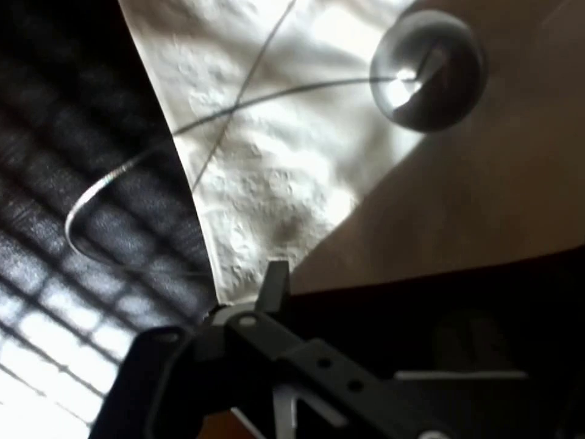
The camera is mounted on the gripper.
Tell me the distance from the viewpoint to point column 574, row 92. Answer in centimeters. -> ~15.6 centimeters
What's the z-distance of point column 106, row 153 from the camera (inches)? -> ~11.7 inches
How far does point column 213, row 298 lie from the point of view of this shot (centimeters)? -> ~33.0 centimeters
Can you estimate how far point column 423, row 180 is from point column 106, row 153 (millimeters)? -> ~210 millimeters
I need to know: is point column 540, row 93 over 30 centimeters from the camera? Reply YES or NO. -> NO
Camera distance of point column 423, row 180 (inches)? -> ~7.0 inches
